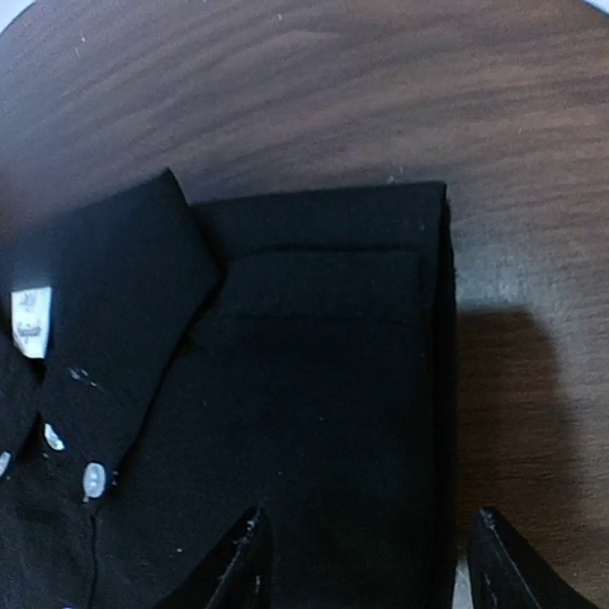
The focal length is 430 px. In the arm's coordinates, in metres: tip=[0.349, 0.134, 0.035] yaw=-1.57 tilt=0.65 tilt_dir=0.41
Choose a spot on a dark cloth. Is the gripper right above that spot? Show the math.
Dark cloth: pixel (251, 349)
Spot straight below the gripper: (371, 532)
Offset right in the image ~ -0.029 m
Offset up in the image ~ 0.044 m
Image right, in the arm's axes = (cos(yaw), sin(yaw)) = (cos(-1.57), sin(-1.57)) = (0.001, -1.000)
Image up, in the arm's axes = (-sin(yaw), cos(yaw)) = (1.000, 0.001)
Move = offset right * image right + offset up * image up = -0.029 * (0.001, -1.000) + 0.044 * (1.000, 0.001) = (0.044, 0.029) m
Target = tip + move = (0.349, 0.134) + (0.044, 0.029) = (0.393, 0.163) m
Length of the move = sqrt(0.044**2 + 0.029**2) = 0.053 m
Lined up (within 0.02 m)? 0.053 >= 0.02, so no
